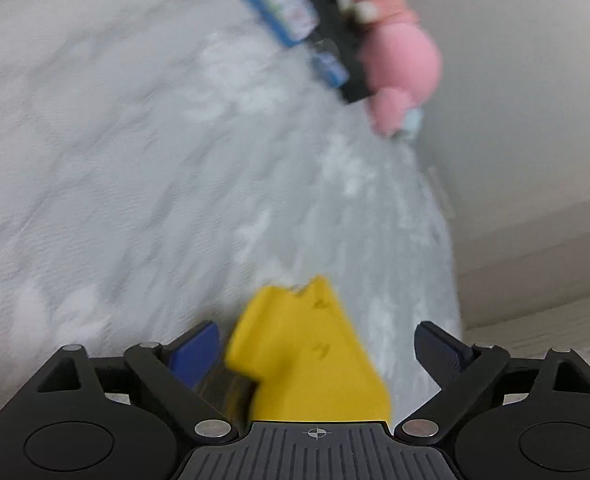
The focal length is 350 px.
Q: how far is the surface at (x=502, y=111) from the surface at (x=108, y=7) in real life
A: ~49.6 inches
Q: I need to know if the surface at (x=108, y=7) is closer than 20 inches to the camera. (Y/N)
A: Y
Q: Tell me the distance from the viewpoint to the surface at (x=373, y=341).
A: ~18.5 inches
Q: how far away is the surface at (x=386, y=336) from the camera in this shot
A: ~20.2 inches
